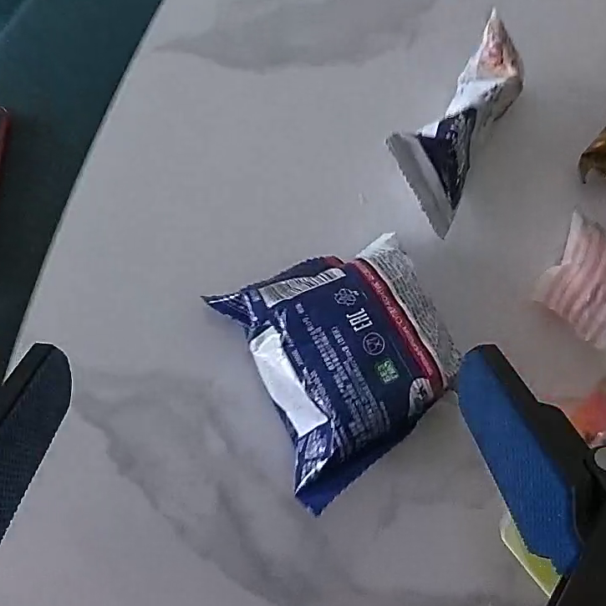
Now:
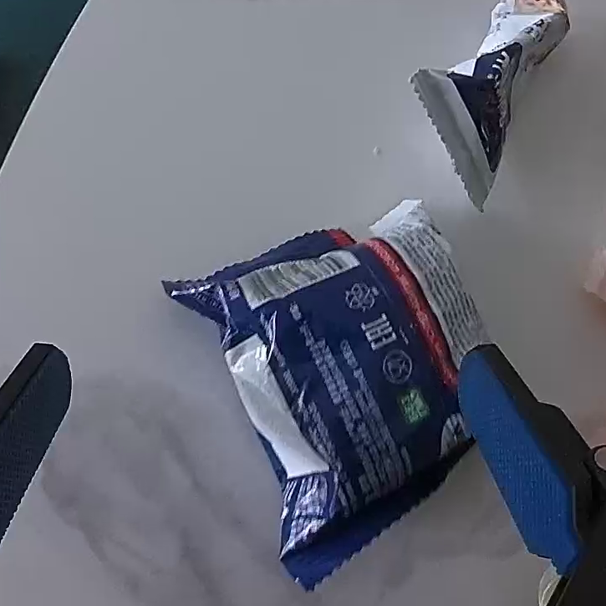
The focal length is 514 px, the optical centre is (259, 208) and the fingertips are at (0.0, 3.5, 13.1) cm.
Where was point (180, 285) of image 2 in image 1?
[215, 297]
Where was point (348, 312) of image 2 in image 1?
[337, 307]
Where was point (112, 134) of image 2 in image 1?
[153, 187]
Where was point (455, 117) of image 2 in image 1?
[421, 169]
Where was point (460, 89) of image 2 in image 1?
[424, 147]
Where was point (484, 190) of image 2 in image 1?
[446, 223]
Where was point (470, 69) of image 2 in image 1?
[433, 131]
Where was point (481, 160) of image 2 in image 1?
[443, 201]
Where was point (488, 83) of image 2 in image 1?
[447, 141]
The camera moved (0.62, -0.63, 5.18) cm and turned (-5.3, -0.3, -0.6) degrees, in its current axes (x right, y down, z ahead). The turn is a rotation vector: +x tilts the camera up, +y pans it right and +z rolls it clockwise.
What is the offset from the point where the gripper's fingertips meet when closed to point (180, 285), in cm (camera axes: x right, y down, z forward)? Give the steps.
Same point in image 1: (215, 297)
Lens distortion: small
Corrected for the turn = (215, 297) rotated by (5.3, 0.3, 0.6) degrees = (218, 248)
Parallax in x = 218 − 180 = 38 px
Pixels from centre = 218 − 259 = -41 px
Depth = (focal length × move right − pixels from centre × move ahead) ÷ parallax = (514 × 0.62 − (-41) × 5.18) ÷ 38 = (318.68 − (-212.38)) ÷ 38 = 531.06 ÷ 38 = 14.0 cm
Right of the camera = (x − centre x) × depth ÷ focal length = (180 − 259) × 14.0 ÷ 514 = -2.2 cm
Down from the camera = (y − centre y) × depth ÷ focal length = (285 − 208) × 14.0 ÷ 514 = 2.1 cm
From the fingertips = (right, down, depth) − fingertips = (-2.2, 2.1, 14.0) − (0.0, 3.5, 13.1) = (-2.2, -1.4, 0.9) cm
Between the fingers? maybe
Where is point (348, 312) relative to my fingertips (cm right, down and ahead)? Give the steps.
Same point in image 1: (337, 307)
Lens distortion: small
Corrected for the turn = (337, 307) rotated by (5.3, 0.3, 0.6) degrees = (338, 259)
Parallax in y = 259 − 312 = -53 px
Pixels from centre = 259 − 208 = 51 px
Depth = (focal length × move down − pixels from centre × move ahead) ÷ parallax = (514 × (-0.63) − 51 × 5.18) ÷ (-53) = (-323.82 − 264.18) ÷ (-53) = -588 ÷ (-53) = 11.1 cm
Right of the camera = (x − centre x) × depth ÷ focal length = (348 − 259) × 11.1 ÷ 514 = 1.9 cm
Down from the camera = (y − centre y) × depth ÷ focal length = (312 − 208) × 11.1 ÷ 514 = 2.2 cm
From the fingertips = (right, down, depth) − fingertips = (1.9, 2.2, 11.1) − (0.0, 3.5, 13.1) = (1.9, -1.3, -2.0) cm
Between the fingers? maybe
